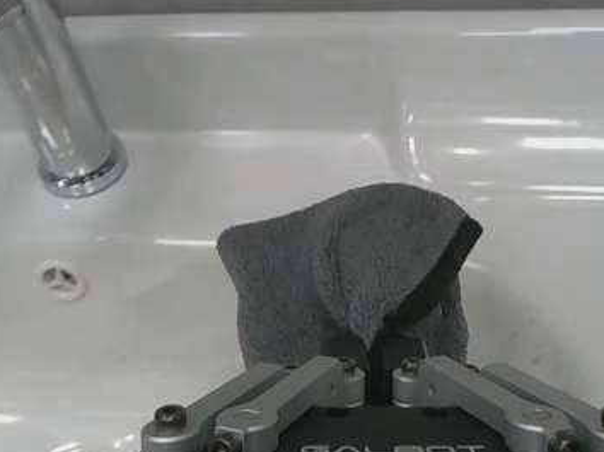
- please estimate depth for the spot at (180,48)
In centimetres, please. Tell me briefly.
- Close to 38.3 cm.
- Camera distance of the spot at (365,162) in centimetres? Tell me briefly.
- 38.8 cm from the camera.
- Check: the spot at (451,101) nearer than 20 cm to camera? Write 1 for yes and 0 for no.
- 0
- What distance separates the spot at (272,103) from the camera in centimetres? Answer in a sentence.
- I'd say 39.5 cm.
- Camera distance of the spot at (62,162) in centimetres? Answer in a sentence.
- The spot at (62,162) sits about 37.1 cm away.
